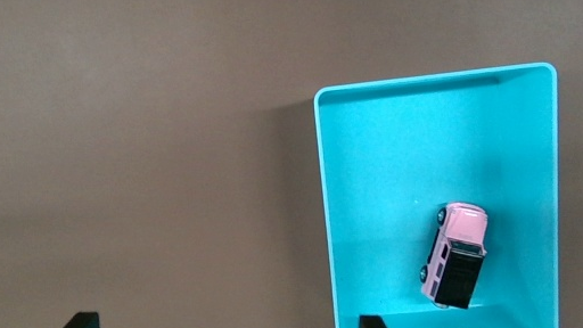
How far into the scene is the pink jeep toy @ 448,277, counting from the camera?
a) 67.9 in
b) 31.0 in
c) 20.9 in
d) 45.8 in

c)

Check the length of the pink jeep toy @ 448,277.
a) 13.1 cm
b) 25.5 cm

a)

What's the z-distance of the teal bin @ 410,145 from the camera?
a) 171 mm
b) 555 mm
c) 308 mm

b)

